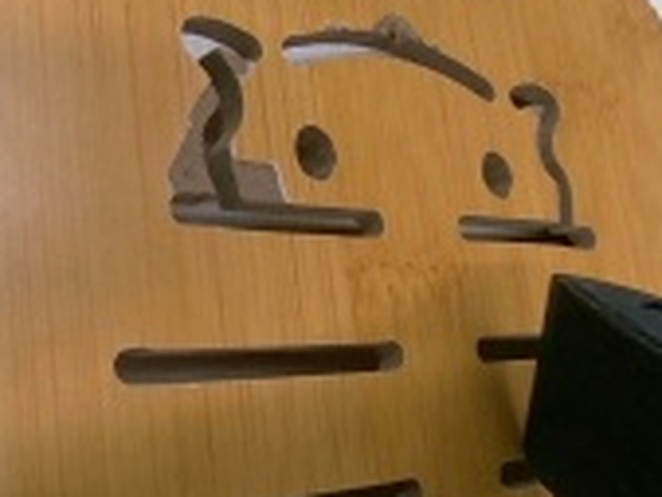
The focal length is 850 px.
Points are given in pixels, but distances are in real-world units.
How far does the point at (378, 123) sit from the point at (573, 135)? Round it.
roughly 0.03 meters

How far would I have to move to get from the point at (507, 326) to the point at (162, 373) in a straight line? Round it.
roughly 0.04 meters

If I drew a straight line from the point at (92, 451) to the point at (644, 369), how long would it be? Round it.
roughly 0.05 meters

